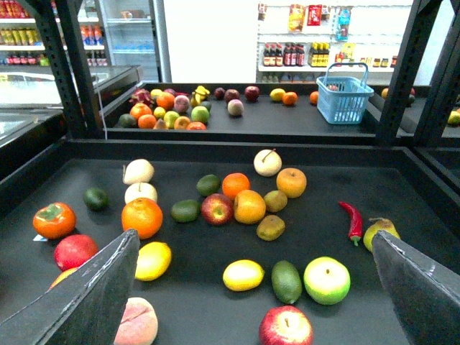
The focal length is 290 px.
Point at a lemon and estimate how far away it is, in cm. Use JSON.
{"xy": [243, 274], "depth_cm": 53.8}
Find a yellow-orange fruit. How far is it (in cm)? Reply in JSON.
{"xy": [153, 260], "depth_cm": 56.1}
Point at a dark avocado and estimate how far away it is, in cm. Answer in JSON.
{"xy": [287, 281], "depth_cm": 52.4}
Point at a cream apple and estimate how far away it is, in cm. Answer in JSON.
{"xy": [267, 162], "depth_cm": 89.9}
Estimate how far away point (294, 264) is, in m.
0.614
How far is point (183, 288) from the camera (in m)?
0.564
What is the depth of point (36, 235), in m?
0.690
